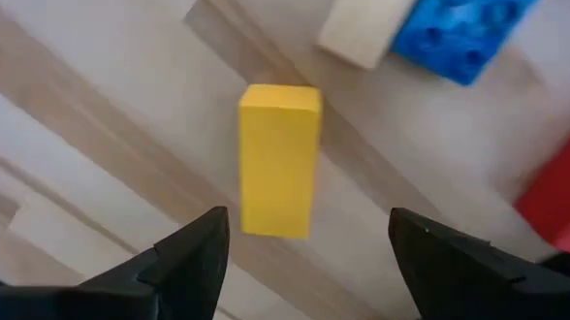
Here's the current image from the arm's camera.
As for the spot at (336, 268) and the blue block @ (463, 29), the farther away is the spot at (336, 268).
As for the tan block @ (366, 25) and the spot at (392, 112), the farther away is the spot at (392, 112).
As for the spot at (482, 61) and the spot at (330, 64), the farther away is the spot at (330, 64).
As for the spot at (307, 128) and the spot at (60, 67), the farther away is the spot at (60, 67).
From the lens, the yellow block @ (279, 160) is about 125 mm away.
